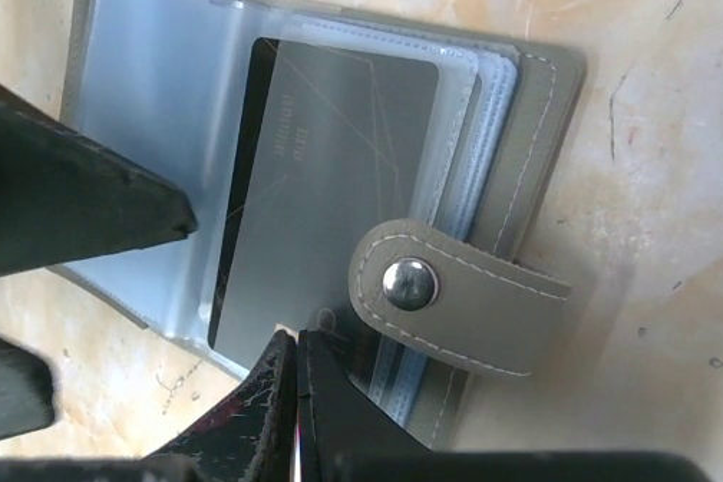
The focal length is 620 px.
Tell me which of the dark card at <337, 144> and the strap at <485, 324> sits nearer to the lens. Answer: strap
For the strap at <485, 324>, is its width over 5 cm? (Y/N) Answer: N
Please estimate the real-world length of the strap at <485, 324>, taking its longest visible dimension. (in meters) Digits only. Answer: 0.04
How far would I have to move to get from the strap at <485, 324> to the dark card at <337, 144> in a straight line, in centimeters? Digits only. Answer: 6
